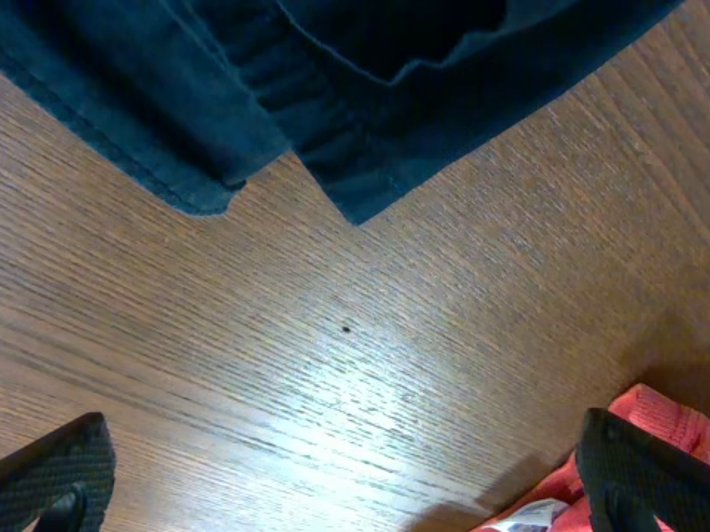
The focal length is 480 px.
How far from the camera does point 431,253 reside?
15.3 cm

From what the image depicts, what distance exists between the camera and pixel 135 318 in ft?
0.486

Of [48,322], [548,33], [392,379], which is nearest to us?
[548,33]

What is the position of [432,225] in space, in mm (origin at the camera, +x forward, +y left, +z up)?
(147, -24, 12)

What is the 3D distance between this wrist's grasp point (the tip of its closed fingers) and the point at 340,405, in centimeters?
8.7

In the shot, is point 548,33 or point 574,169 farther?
point 574,169

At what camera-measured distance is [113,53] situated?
84mm

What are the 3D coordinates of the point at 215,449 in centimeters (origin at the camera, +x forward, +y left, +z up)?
(18.2, 5.3, -7.0)

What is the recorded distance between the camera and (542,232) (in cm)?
15.5

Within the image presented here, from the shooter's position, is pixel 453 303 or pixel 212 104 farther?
pixel 453 303

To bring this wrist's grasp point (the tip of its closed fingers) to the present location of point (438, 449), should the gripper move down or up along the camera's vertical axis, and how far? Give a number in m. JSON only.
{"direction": "down", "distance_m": 0.044}

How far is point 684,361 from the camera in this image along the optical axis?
0.649 ft

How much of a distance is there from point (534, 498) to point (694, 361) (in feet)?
0.311

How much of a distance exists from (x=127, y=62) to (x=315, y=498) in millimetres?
184

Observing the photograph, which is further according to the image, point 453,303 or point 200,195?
point 453,303

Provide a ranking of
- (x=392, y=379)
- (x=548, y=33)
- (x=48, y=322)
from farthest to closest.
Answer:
(x=392, y=379) > (x=48, y=322) > (x=548, y=33)

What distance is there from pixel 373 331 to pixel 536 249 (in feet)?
0.198

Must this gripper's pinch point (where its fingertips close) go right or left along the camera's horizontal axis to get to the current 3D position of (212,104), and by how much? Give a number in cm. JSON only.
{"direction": "left", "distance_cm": 2.5}

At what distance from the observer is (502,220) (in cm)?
15.0

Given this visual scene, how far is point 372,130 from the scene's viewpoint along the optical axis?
0.084 meters

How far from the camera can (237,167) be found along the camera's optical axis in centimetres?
9.9

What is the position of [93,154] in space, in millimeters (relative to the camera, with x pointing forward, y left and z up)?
(122, 67, 29)

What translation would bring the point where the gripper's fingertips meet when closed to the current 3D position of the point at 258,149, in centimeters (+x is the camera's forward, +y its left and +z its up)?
(0.3, 1.8, 5.8)

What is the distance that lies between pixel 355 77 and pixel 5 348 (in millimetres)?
138

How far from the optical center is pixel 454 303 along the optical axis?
164 millimetres
